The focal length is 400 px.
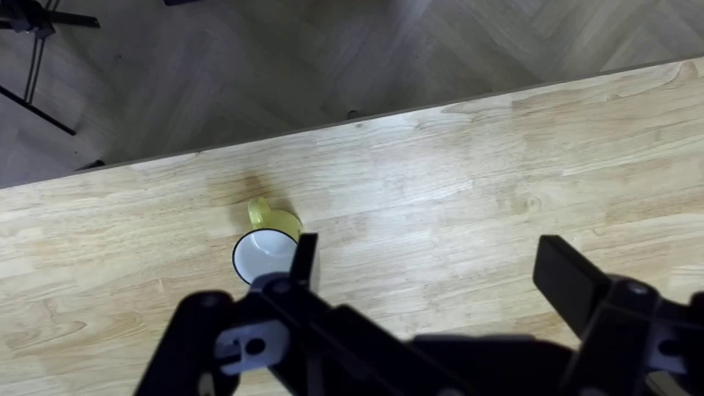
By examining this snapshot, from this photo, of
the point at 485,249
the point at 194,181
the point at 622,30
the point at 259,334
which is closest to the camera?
the point at 259,334

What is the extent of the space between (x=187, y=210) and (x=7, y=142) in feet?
3.446

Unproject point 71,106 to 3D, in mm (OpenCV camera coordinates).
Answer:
(-851, -280, 1212)

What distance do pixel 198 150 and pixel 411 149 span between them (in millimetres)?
309

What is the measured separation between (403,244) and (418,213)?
0.058m

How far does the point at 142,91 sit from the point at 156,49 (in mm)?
131

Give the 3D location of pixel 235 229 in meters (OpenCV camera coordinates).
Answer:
(-0.184, 0.045, 0.621)

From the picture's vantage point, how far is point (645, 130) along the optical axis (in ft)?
1.950

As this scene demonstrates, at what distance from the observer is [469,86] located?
125.2cm

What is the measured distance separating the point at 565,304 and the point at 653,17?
1472 millimetres

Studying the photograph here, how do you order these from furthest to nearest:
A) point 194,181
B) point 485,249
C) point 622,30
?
point 622,30 > point 485,249 > point 194,181

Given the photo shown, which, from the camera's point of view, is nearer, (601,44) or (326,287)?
(326,287)

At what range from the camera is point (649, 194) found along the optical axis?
0.634 m

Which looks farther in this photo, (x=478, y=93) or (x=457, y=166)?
(x=478, y=93)

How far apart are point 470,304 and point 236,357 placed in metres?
0.646

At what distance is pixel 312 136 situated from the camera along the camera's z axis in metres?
0.574

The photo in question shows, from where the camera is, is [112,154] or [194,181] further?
[112,154]

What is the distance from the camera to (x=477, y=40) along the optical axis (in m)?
1.206

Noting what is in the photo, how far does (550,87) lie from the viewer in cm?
56.5

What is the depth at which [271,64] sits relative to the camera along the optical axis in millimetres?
1200

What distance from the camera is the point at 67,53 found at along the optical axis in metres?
1.159

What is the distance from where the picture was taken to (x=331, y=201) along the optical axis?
0.613 meters

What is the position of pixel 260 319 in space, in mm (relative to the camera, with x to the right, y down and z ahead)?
(-26, 33, 111)
